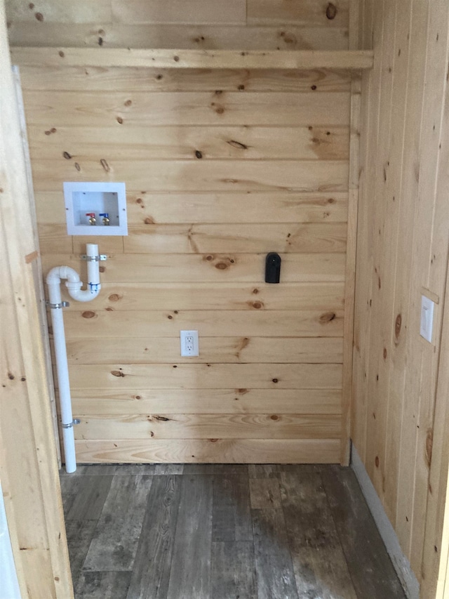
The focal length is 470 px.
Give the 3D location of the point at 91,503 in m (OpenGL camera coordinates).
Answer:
(-0.57, -0.88, -2.04)

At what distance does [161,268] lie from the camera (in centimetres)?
208

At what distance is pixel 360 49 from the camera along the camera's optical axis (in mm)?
1846

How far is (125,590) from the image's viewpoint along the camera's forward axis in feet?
5.28

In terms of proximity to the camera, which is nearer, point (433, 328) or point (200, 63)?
point (433, 328)

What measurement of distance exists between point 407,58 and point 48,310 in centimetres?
171

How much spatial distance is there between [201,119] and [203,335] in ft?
3.01

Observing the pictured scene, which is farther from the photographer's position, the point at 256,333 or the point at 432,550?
the point at 256,333

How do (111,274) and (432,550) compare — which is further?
(111,274)

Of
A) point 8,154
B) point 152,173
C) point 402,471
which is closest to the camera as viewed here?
point 8,154

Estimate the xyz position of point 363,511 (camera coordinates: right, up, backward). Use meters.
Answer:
(0.58, -0.88, -1.96)

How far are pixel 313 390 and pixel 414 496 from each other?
77 cm

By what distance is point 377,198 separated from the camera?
1.79 m

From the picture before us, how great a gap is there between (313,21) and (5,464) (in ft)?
6.21

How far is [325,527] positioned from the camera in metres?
1.88

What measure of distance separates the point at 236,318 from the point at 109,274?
1.95ft

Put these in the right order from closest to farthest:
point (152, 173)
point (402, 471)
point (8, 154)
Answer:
1. point (8, 154)
2. point (402, 471)
3. point (152, 173)

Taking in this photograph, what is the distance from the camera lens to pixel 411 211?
147 centimetres

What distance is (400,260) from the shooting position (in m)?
1.57

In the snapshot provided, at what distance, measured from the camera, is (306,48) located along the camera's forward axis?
1.88m

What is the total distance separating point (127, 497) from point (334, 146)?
1.74 meters

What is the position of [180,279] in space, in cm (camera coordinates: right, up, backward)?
(-19, 9, -209)

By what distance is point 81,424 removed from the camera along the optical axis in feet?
7.39
